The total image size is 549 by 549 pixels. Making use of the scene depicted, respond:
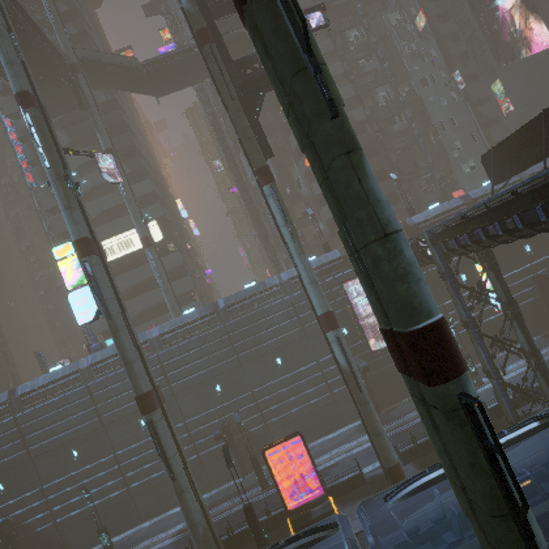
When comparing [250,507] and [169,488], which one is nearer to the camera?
[250,507]

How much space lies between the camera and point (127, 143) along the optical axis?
48.7 m

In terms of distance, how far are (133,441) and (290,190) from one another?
3072cm

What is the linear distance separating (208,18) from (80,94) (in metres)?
20.8

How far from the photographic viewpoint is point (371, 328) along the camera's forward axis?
1414 inches

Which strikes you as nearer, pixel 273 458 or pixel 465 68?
pixel 273 458

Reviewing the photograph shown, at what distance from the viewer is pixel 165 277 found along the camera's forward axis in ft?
128

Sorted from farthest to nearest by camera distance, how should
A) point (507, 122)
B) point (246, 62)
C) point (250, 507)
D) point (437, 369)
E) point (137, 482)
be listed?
1. point (507, 122)
2. point (137, 482)
3. point (246, 62)
4. point (250, 507)
5. point (437, 369)

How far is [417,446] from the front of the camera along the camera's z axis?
24.6 metres

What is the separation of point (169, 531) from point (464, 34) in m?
62.8

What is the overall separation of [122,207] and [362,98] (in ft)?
101

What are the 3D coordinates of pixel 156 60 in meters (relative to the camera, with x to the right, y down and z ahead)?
(-11.81, -21.55, 42.33)

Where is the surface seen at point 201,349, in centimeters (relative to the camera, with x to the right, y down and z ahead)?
(-597, 624, 3544)

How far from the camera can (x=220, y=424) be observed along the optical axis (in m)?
33.1

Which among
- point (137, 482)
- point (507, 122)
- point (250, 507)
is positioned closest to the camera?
point (250, 507)

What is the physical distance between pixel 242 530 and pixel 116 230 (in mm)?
34448

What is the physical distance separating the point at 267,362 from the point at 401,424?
11.7 m

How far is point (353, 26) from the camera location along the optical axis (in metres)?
49.4

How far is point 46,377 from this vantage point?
118 ft

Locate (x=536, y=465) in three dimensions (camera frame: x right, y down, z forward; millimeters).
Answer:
(12972, 9444, 20192)

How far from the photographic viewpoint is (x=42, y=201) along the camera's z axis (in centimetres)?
4804

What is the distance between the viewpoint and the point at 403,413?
32.3 metres

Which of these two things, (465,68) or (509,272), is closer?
(509,272)
